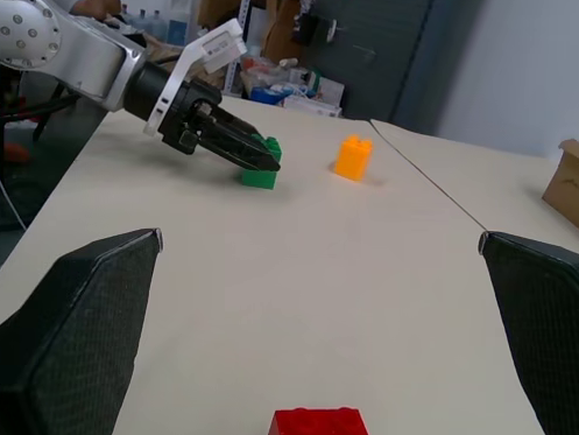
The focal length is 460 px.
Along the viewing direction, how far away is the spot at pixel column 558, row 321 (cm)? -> 7.3 cm
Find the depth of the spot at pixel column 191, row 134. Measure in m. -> 0.385 m
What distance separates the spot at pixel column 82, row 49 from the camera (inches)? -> 13.8 in
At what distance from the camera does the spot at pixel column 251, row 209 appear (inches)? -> 15.1 in
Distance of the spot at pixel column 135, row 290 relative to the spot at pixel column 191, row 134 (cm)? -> 31.5 cm
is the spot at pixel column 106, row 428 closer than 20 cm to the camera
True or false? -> true
